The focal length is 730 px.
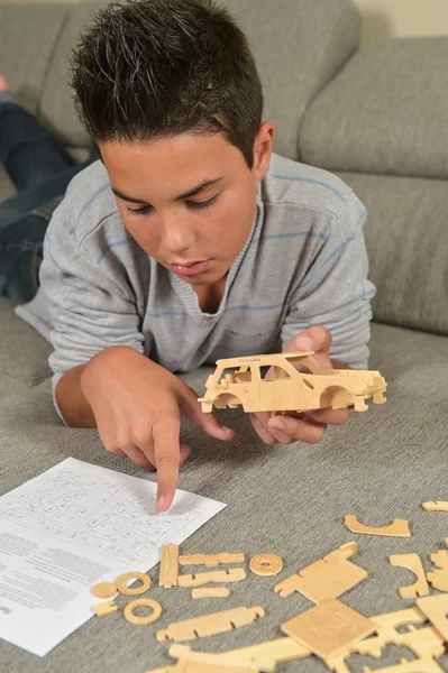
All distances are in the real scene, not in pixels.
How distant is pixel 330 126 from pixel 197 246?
36.0 inches

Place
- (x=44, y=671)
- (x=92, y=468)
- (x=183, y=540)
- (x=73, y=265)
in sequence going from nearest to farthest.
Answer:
1. (x=44, y=671)
2. (x=183, y=540)
3. (x=92, y=468)
4. (x=73, y=265)

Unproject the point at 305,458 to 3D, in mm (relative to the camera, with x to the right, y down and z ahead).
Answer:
(114, 169, 1011)

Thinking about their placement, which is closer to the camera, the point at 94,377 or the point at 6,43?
the point at 94,377

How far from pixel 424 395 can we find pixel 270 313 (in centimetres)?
30

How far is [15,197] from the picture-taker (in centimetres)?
191

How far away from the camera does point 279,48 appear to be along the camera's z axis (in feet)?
6.19

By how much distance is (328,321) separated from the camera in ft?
4.08

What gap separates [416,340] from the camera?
1.54 metres

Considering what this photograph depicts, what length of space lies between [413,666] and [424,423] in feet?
1.66

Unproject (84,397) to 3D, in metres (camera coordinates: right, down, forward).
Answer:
(-0.21, 0.09, 1.12)

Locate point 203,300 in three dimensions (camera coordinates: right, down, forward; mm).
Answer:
(-36, -65, 1295)

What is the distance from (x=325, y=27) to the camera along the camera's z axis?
1.83 meters

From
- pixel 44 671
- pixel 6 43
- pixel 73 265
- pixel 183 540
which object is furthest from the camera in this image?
pixel 6 43

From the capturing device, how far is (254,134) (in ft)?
3.50

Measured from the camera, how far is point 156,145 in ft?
3.02

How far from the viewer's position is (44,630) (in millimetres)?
696

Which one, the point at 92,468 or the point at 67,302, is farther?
the point at 67,302

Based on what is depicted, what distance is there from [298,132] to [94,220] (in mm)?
818

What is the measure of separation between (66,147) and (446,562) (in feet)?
6.38

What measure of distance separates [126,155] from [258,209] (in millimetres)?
340

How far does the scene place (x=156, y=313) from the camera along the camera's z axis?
128 centimetres
